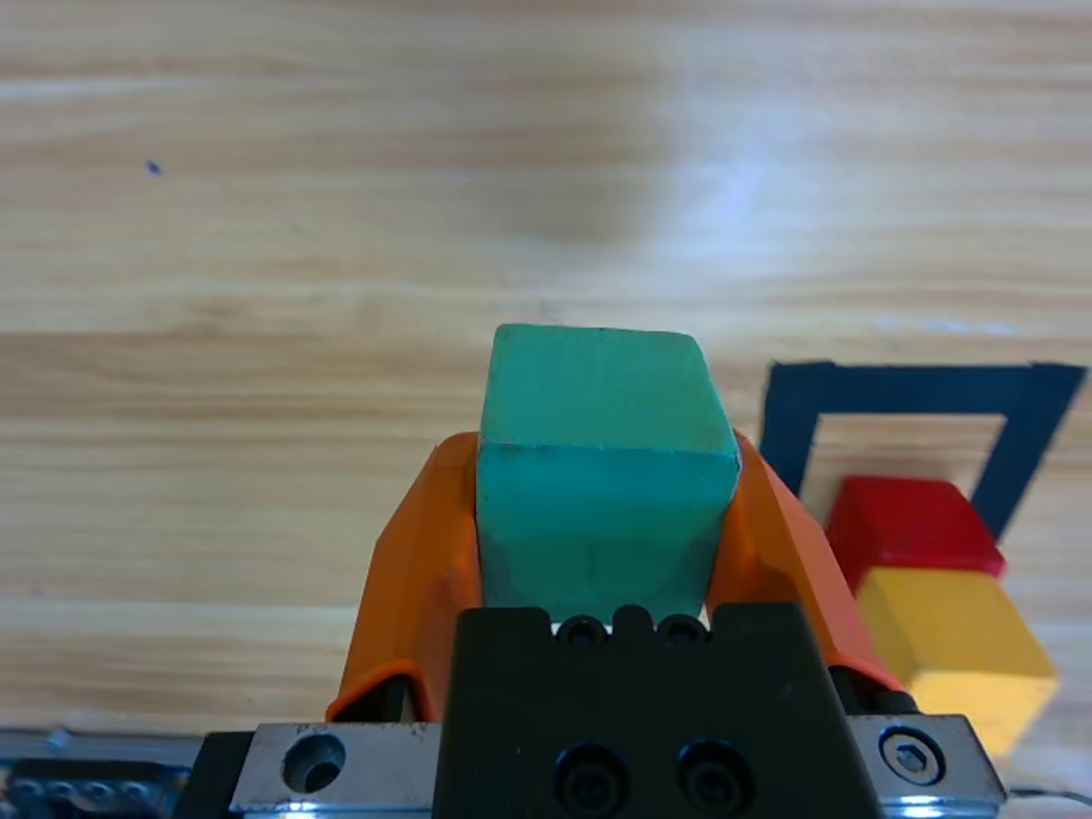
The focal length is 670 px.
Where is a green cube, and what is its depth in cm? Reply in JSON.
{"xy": [592, 470], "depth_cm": 10.6}
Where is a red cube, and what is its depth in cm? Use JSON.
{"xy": [908, 524], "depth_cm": 22.5}
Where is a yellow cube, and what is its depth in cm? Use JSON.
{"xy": [956, 645], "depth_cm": 18.9}
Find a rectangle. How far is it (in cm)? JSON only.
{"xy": [801, 418], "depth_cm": 23.3}
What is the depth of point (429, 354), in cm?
22.6
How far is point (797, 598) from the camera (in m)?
0.093
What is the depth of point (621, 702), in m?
0.067
